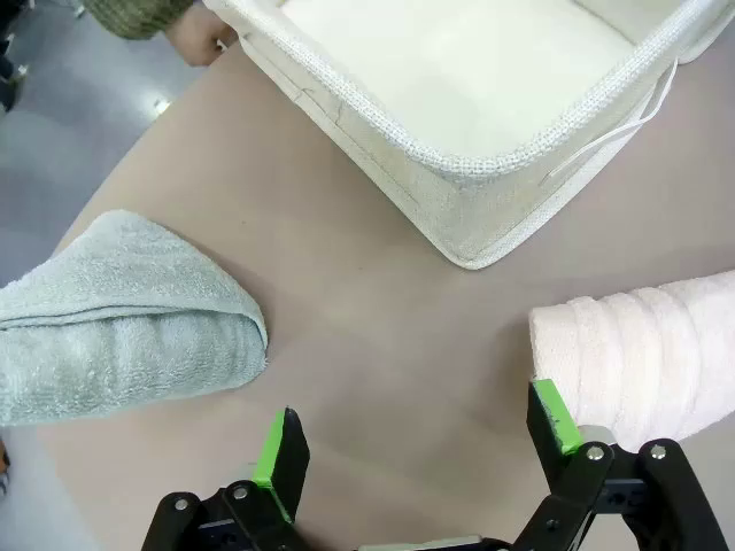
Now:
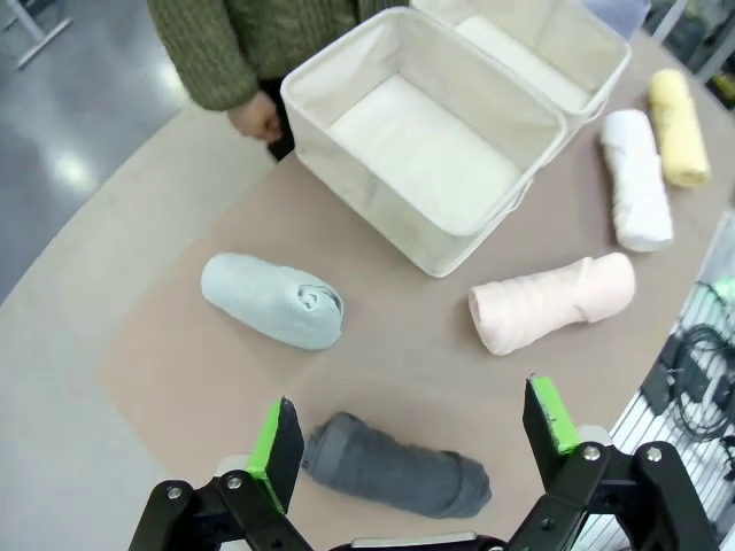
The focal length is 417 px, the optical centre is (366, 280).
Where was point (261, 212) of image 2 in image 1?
[180, 133]
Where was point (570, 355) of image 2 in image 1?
[700, 455]
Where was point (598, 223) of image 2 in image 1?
out of view
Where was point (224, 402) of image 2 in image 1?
[110, 424]
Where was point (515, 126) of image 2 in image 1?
out of view
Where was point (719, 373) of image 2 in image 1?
out of view
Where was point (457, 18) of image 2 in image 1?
out of view
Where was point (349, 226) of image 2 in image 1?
[308, 153]
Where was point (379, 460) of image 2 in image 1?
out of view
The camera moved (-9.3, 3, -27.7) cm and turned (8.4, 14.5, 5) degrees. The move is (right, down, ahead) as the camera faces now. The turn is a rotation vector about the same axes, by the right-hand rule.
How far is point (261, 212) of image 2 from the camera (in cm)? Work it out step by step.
In image 1: (180, 133)
Lens distortion: too large to triangulate
Depth by eye ≈ 54.7 cm
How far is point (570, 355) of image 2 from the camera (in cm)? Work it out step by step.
In image 1: (700, 455)
Lens distortion: too large to triangulate
Depth by eye ≈ 50.3 cm
